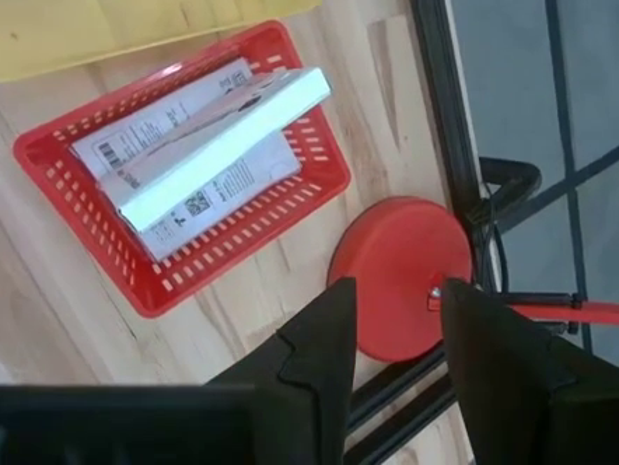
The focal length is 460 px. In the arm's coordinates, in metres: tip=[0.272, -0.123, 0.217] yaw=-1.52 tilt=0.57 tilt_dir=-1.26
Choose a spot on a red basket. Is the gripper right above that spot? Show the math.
Red basket: at (154, 283)
Going straight down, the gripper lands at: (188, 178)
Gap right in the image ≈ -0.032 m
Gap up in the image ≈ -0.055 m
Image right, in the arm's axes = (cos(yaw), sin(yaw)) = (cos(-1.52), sin(-1.52)) = (0.051, -0.999)
Image up, in the arm's axes = (-sin(yaw), cos(yaw)) = (0.999, 0.051)
Move = gap right * image right + gap up * image up = -0.032 * (0.051, -0.999) + (-0.055) * (0.999, 0.051) = (-0.057, 0.029) m
Goal = tip + move = (0.272, -0.123) + (-0.057, 0.029) = (0.215, -0.094) m
Distance to move = sqrt((-0.057)^2 + 0.029^2) = 0.064 m
Lined up (within 0.02 m)? 0.064 >= 0.02, so no
